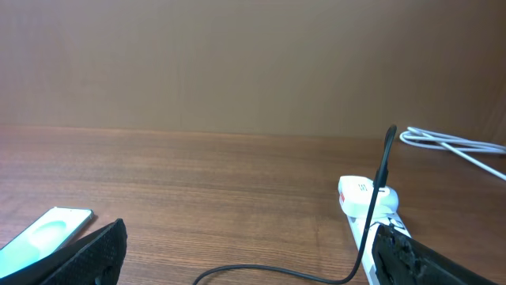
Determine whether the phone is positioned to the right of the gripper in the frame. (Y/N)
N
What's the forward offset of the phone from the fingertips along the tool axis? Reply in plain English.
About 18.1 cm.
